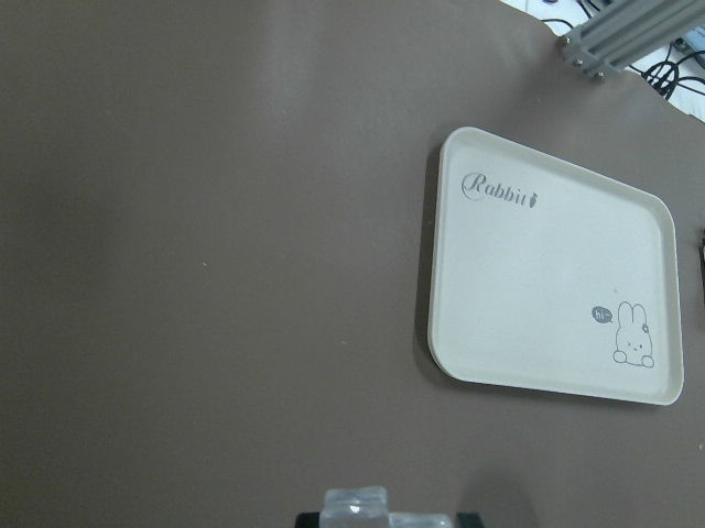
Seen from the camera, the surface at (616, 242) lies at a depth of 0.52 metres.
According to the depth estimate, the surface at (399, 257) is 0.41 metres from the camera.
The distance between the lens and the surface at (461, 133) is 0.45 metres.
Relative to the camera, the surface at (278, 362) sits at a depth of 0.35 metres.
